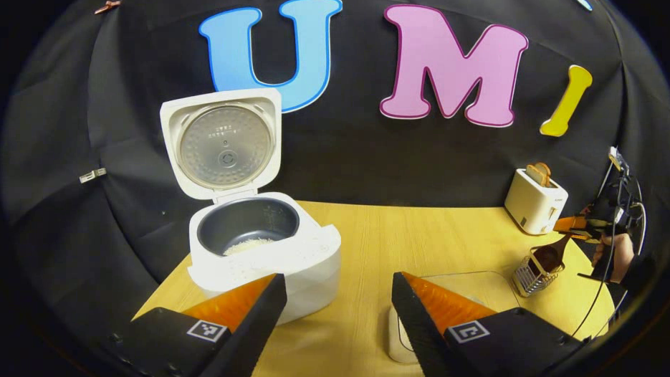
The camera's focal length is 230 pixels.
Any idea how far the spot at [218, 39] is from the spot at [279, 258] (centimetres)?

52.5cm

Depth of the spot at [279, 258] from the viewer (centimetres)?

27.7cm

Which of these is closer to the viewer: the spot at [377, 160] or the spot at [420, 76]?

the spot at [420, 76]

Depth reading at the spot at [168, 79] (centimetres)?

42.6cm

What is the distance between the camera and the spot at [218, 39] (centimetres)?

36.6cm

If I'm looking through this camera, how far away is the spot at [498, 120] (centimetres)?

44.8cm

